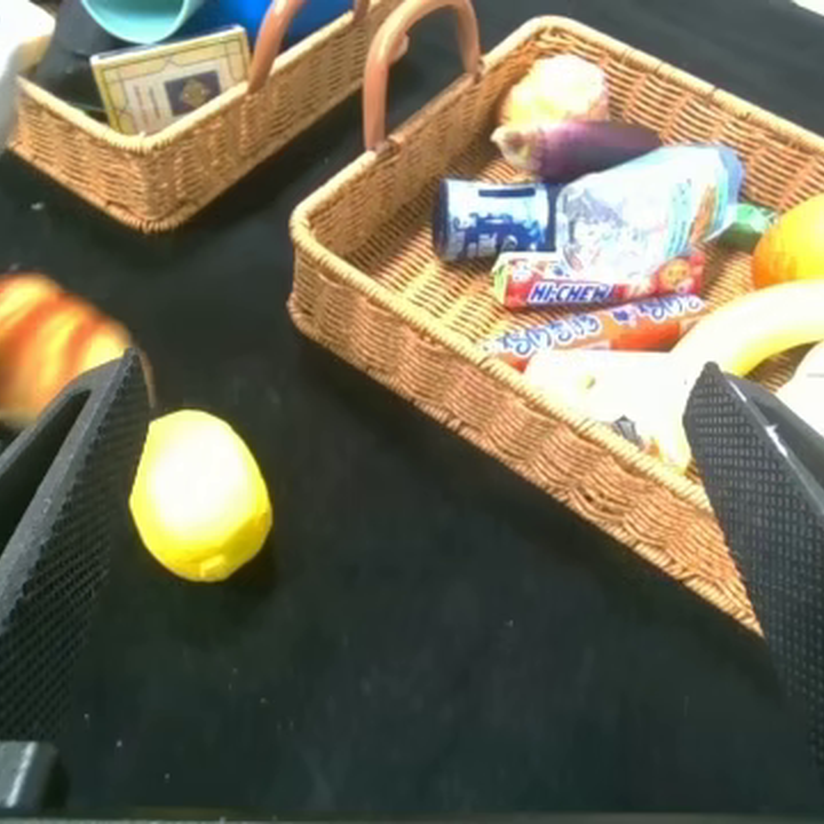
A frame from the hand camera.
1. From the camera, how far is the golden striped croissant at (24, 330) in millimetres? Reply in plain English.
298mm from the camera.
2. From the camera, how far is the lemon at (200, 495) in millimetres? Reply in plain English.
321mm from the camera.
3. Ignore everything else; how wide is the lemon at (200, 495) in millimetres? Reply in plain English.
Looks like 57mm.
